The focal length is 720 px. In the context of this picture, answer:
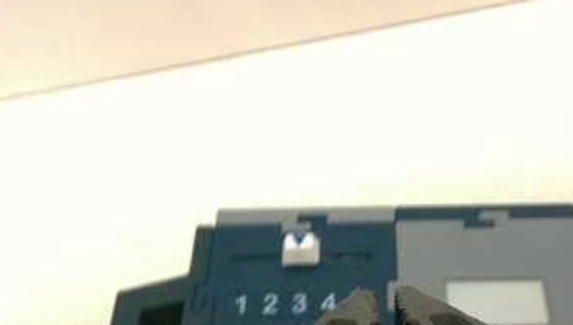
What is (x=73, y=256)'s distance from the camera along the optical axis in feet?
1.631

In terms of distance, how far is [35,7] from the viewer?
1.792 feet

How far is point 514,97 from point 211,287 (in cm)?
29.6

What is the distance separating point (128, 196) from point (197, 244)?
0.474ft

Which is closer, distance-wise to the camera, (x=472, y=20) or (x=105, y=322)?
(x=105, y=322)

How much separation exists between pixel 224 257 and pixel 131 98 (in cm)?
23.7

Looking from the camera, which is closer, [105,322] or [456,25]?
[105,322]

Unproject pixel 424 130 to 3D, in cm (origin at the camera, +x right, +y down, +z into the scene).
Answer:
(10.4, -2.4, 53.3)

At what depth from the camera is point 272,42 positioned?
59.7 centimetres

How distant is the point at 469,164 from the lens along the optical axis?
20.01 inches

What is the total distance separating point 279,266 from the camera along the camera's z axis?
38.1cm

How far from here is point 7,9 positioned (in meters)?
0.545

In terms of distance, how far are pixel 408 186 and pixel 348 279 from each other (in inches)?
5.85

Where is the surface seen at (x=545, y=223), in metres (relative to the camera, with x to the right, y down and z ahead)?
(0.141, 0.033, 0.378)

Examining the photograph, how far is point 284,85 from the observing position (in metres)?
0.575

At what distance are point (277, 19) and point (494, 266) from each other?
29.7 cm

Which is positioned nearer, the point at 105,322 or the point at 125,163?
the point at 105,322

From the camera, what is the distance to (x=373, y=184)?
0.505m

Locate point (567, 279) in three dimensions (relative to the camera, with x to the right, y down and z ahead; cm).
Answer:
(14.4, 6.0, 35.6)

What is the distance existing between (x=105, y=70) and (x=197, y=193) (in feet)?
0.485

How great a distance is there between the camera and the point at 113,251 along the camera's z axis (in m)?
0.495
